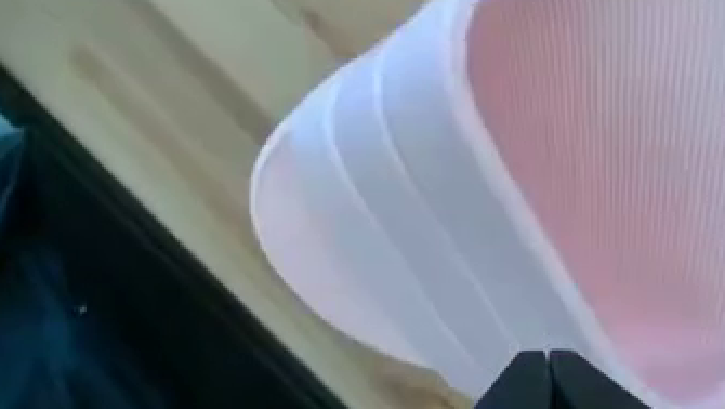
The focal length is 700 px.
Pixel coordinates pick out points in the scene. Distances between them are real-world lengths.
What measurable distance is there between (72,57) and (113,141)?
1.38 inches

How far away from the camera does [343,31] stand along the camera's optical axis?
0.686 feet

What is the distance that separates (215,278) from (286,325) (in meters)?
0.040

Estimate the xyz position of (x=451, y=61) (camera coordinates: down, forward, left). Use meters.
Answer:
(-0.026, 0.128, -0.016)

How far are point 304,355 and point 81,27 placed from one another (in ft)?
0.495

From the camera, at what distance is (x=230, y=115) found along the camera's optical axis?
0.258 m

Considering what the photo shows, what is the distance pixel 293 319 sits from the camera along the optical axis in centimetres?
28.5

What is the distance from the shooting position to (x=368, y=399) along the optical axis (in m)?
0.278

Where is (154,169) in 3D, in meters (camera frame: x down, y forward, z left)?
(-0.013, 0.302, 0.081)

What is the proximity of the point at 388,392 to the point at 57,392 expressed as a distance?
526 mm

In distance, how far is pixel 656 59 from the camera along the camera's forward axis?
14.0 cm

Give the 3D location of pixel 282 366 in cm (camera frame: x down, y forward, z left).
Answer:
(7.0, 30.6, 3.3)

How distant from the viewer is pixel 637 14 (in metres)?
0.137

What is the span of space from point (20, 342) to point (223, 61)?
1.872ft

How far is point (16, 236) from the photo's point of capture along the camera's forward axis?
0.769 metres

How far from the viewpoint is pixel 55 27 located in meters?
0.302

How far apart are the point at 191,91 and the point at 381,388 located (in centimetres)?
12.8

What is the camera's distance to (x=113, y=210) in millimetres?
337
